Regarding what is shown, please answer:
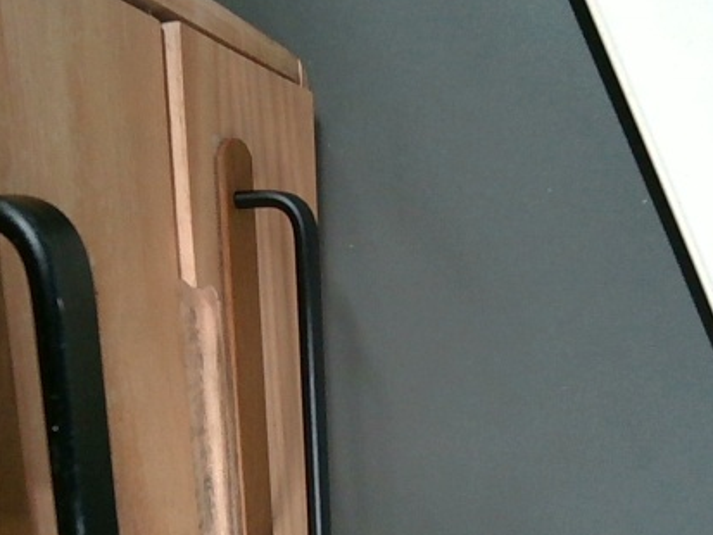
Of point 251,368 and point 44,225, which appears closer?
point 44,225

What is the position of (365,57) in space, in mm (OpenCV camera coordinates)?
(4, -118, 389)

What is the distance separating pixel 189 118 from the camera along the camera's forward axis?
23.7cm

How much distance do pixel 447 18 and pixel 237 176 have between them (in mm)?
173

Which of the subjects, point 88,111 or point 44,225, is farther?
point 88,111

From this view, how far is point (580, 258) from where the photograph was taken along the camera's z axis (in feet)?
1.21

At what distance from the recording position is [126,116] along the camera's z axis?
208mm

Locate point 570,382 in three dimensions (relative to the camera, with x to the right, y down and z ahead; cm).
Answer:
(11.9, 6.5, 37.6)

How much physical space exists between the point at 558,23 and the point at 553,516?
0.894 feet

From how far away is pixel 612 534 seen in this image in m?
0.38

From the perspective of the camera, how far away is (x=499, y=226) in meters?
0.38

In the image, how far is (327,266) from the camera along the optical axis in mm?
406

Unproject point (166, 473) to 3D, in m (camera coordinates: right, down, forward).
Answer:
(-0.067, 0.073, 0.226)

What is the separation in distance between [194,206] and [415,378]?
0.20 meters

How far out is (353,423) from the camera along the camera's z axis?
411 millimetres

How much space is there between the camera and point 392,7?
383 mm

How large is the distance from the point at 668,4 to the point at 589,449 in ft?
0.77

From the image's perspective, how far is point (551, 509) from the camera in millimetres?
385

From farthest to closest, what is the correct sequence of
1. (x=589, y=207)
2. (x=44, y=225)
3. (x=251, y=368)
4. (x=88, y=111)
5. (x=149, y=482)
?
(x=589, y=207), (x=251, y=368), (x=149, y=482), (x=88, y=111), (x=44, y=225)

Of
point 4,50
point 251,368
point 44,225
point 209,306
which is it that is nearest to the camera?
point 44,225

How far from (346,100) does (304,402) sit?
195 millimetres

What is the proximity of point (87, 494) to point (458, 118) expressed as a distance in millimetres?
304

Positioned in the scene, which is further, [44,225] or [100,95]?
[100,95]
